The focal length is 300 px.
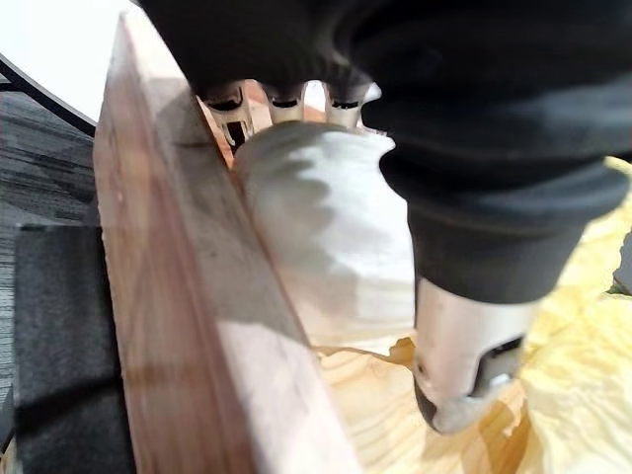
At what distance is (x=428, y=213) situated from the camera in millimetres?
60

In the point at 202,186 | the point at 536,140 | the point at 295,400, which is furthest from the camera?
the point at 202,186

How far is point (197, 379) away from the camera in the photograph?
79 millimetres

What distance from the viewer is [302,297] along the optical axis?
9.2 centimetres

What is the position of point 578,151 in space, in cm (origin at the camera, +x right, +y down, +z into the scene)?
(3.9, -1.5, 4.6)

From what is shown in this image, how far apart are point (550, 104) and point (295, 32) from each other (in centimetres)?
5.0

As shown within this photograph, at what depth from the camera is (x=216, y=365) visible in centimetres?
7.0

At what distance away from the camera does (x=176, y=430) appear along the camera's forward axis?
93 millimetres

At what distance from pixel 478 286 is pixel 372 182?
2.00 inches

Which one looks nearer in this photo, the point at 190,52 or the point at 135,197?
the point at 190,52

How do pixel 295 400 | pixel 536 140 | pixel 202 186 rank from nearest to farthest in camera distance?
pixel 536 140
pixel 295 400
pixel 202 186

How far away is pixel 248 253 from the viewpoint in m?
0.08

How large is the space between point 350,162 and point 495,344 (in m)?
0.07

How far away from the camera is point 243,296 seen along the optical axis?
7.5 centimetres

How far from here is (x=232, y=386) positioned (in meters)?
0.07

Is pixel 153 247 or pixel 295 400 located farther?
pixel 153 247

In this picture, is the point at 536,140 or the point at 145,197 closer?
the point at 536,140

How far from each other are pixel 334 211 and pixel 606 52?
67 mm

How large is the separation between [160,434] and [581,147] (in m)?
0.14

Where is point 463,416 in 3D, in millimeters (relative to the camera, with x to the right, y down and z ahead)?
(41, 50, 87)

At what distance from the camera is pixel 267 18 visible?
61 millimetres

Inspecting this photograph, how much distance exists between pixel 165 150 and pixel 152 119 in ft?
0.05

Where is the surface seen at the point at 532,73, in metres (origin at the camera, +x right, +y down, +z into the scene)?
(0.030, -0.025, 0.042)
